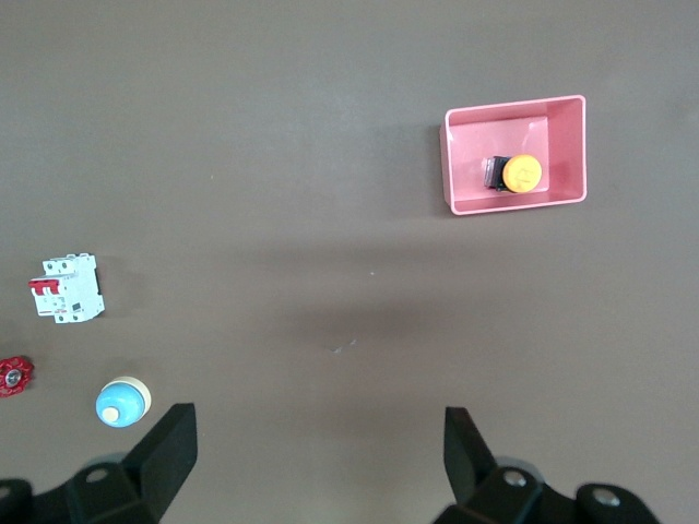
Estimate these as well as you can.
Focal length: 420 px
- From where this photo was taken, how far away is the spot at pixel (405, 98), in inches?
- 20 in.
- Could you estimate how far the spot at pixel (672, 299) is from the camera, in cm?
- It's 54 cm away.
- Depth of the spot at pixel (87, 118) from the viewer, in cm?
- Roughly 50 cm from the viewpoint.
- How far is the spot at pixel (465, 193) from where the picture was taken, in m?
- It's 0.51 m away.
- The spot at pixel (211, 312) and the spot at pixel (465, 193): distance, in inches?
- Roughly 14 in in a straight line.
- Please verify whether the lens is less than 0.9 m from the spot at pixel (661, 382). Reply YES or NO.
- YES
